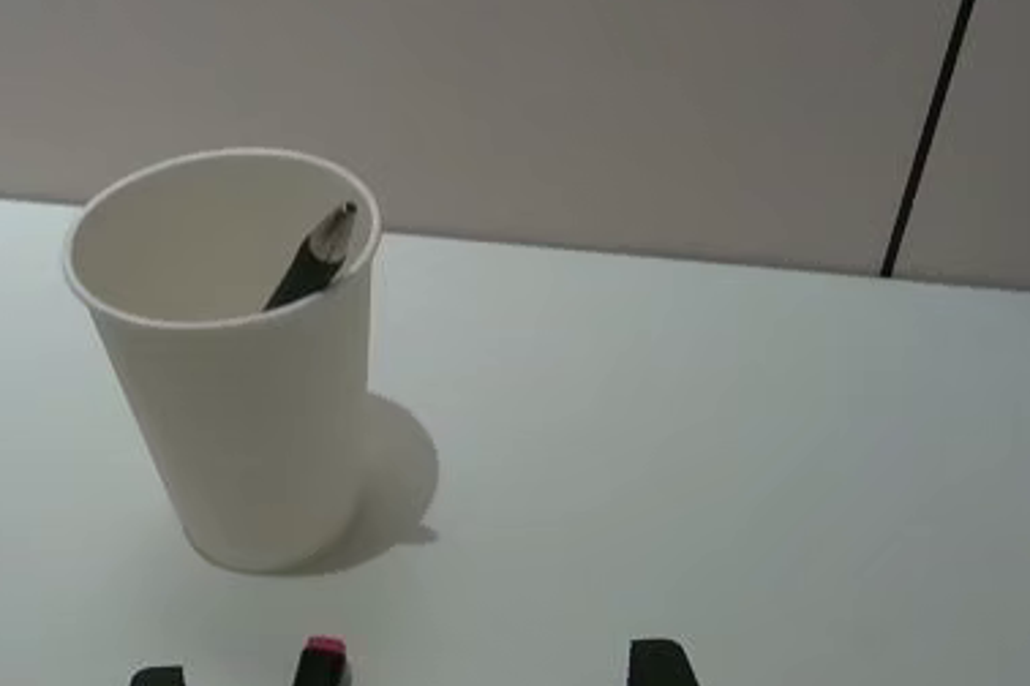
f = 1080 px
the cup measured width (millimeters): 71
the cup distance to camera (millimeters): 279
the pen seen at (320, 257) distance to camera (millimeters): 261
the cup overall length (millimeters): 124
